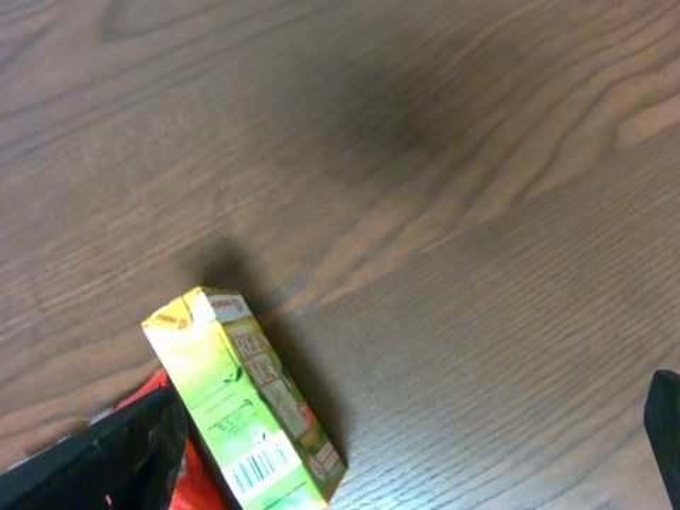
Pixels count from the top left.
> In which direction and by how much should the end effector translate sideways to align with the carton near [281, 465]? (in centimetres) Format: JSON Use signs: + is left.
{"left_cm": 6.2}
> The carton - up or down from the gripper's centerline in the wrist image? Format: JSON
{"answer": "down"}
